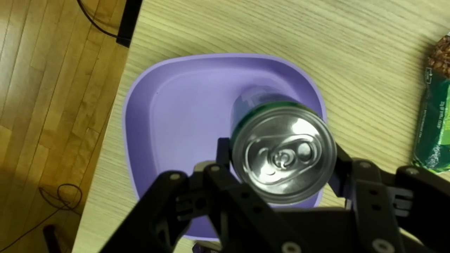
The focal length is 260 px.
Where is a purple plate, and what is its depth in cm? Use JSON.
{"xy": [183, 93], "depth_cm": 24.9}
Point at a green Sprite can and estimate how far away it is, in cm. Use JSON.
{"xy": [283, 144], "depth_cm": 13.1}
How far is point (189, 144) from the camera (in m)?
0.27
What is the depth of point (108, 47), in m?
0.99
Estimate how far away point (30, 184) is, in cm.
118.3
